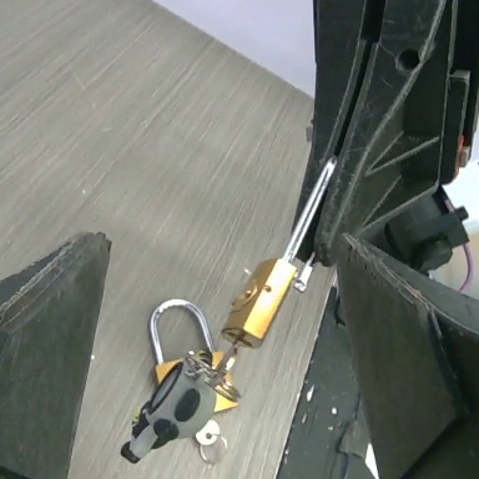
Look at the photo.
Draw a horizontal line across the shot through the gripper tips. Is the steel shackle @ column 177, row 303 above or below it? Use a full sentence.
In the shot, the steel shackle @ column 177, row 303 is below the gripper tips.
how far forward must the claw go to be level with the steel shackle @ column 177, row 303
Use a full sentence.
Depth-wise, along the approach, the steel shackle @ column 177, row 303 lies in front of the fingers by 13.4cm.
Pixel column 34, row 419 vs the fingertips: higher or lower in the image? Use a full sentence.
Pixel column 34, row 419 is lower in the image.
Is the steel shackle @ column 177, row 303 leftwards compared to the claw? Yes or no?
yes
